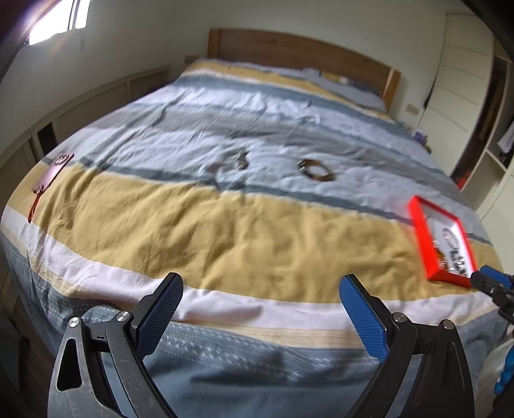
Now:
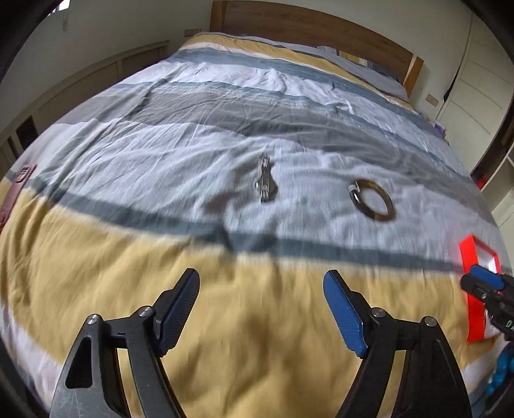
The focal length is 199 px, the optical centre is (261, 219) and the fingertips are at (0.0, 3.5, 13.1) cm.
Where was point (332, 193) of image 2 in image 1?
[284, 165]
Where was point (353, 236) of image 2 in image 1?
[296, 186]
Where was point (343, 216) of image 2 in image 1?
[291, 177]
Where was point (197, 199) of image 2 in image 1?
[201, 166]
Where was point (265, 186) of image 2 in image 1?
[241, 162]
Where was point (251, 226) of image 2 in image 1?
[231, 179]
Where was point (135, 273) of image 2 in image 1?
[163, 197]
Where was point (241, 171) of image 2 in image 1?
[227, 155]
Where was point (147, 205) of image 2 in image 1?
[172, 169]
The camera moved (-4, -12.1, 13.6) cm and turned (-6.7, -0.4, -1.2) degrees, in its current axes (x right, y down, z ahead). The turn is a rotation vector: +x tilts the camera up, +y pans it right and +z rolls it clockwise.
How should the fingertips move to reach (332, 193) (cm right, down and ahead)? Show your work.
Same point in image 1: (284, 165)
Lens distortion: small
Corrected for the turn = (284, 165) rotated by (6.7, 0.4, 1.2) degrees = (288, 140)
Disparity in y = 140 - 193 = -53 px
Pixels from centre = 140 - 219 = -79 px
Depth = (focal length · move down - pixels from centre · move ahead) / disparity = (199 · (-12.1) - (-79) · 13.6) / (-53) = (-2407.9 - (-1074.4)) / (-53) = -1333.5 / (-53) = 25.2 cm
Right of the camera ≈ 9.5 cm
Down from the camera ≈ -3.5 cm
Offset = (right, down, depth) - fingertips = (9.5, -3.5, 25.2) - (0.0, 3.5, 13.1) = (9.5, -7.0, 12.1) cm
Would closing now pinch that exact spot? no
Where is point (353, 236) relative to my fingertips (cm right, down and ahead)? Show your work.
Same point in image 1: (296, 186)
Lens distortion: small
Corrected for the turn = (296, 186) rotated by (6.7, 0.4, 1.2) degrees = (299, 162)
Disparity in y = 162 - 236 = -74 px
Pixels from centre = 162 - 219 = -57 px
Depth = (focal length · move down - pixels from centre · move ahead) / disparity = (199 · (-12.1) - (-57) · 13.6) / (-74) = (-2407.9 - (-775.2)) / (-74) = -1632.7 / (-74) = 22.1 cm
Right of the camera ≈ 11.1 cm
Down from the camera ≈ 2.0 cm
Offset = (right, down, depth) - fingertips = (11.1, 2.0, 22.1) - (0.0, 3.5, 13.1) = (11.1, -1.5, 9.0) cm
Would closing now pinch that exact spot? no
